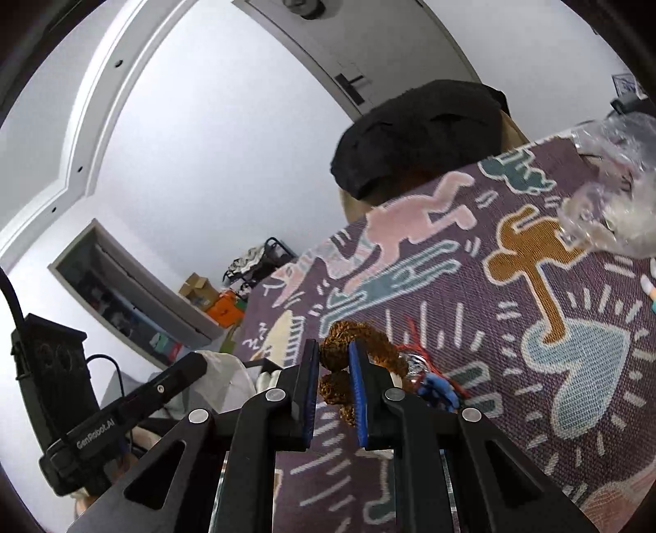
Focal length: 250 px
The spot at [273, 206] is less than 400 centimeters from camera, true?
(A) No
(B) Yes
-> (B) Yes
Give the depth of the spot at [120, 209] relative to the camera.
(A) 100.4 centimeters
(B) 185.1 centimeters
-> (B) 185.1 centimeters
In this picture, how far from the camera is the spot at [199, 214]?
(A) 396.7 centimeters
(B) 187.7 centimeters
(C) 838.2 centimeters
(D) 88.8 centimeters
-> (B) 187.7 centimeters
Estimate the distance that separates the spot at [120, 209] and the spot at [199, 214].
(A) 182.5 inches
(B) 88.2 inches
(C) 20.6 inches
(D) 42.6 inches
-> (D) 42.6 inches
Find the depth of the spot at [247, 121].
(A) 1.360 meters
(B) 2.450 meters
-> (A) 1.360 meters
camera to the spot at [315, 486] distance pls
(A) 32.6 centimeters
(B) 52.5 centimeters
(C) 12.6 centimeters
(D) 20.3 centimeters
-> (D) 20.3 centimeters
